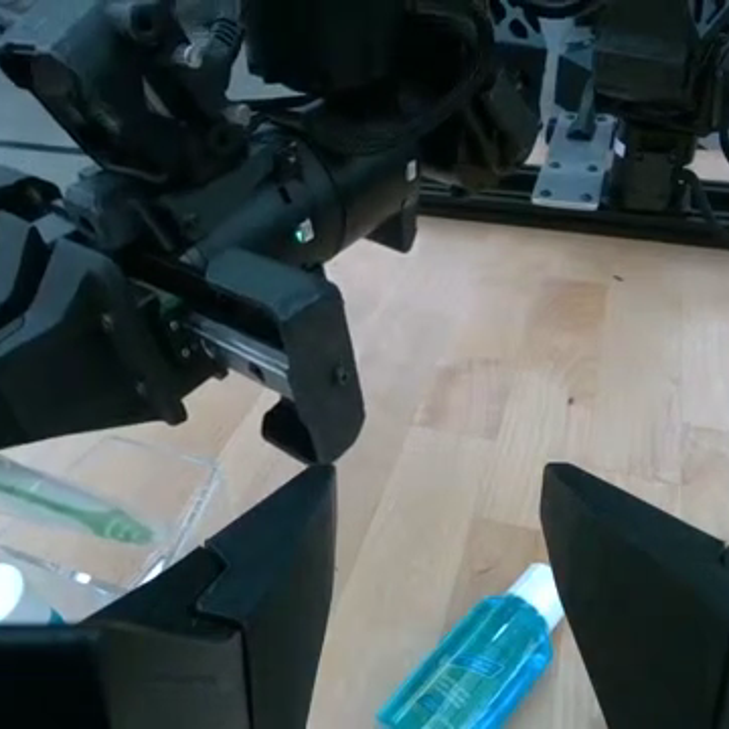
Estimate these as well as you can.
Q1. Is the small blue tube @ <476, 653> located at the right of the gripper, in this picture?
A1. Yes.

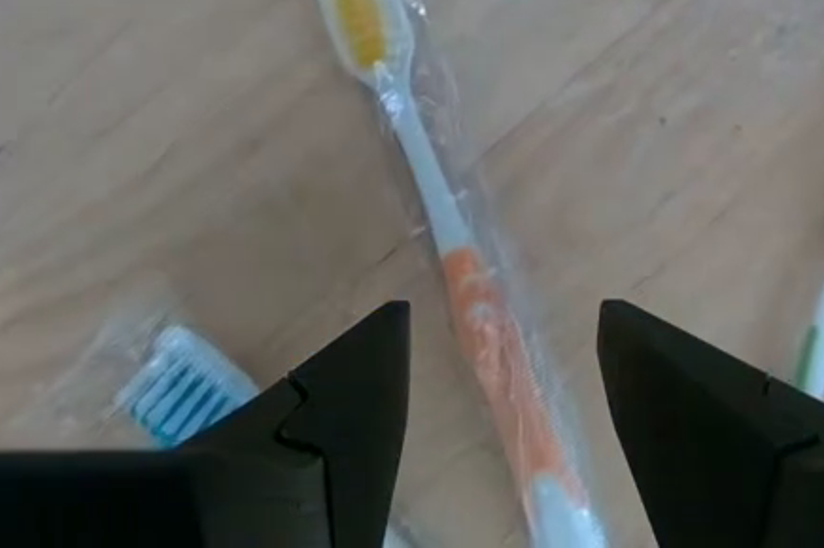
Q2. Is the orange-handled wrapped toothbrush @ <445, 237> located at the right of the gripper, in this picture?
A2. No.

